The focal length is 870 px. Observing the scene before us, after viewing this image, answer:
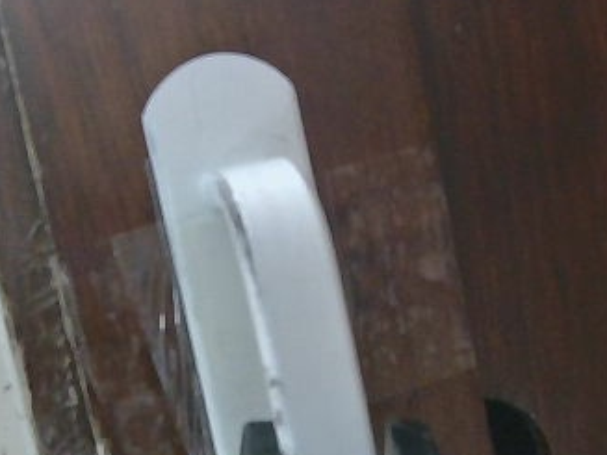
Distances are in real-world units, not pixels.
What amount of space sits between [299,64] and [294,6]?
1.2cm

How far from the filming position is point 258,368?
0.538 feet

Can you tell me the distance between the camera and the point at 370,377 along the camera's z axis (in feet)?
0.62

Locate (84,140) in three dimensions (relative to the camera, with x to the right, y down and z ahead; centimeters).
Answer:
(-4.4, -1.8, 17.3)

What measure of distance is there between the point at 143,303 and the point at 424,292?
0.201 ft

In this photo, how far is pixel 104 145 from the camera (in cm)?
17.4

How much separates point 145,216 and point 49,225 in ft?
0.06

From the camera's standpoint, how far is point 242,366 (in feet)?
0.54

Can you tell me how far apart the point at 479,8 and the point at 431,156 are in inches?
1.35

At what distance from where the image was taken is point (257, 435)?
143mm

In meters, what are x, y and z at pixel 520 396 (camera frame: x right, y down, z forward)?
(0.050, 0.039, 0.200)

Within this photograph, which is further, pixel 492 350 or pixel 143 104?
pixel 492 350

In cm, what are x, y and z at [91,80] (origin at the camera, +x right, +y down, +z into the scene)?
(-4.2, -2.9, 17.3)

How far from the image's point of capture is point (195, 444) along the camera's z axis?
7.14 inches

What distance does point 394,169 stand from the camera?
0.19 meters

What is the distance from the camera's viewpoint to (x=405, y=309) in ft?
0.63

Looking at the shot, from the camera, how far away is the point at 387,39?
0.19 m

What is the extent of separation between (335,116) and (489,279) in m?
0.05

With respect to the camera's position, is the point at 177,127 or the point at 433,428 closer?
the point at 177,127

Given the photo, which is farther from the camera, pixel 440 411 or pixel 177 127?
pixel 440 411

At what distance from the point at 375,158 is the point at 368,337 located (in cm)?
3.9
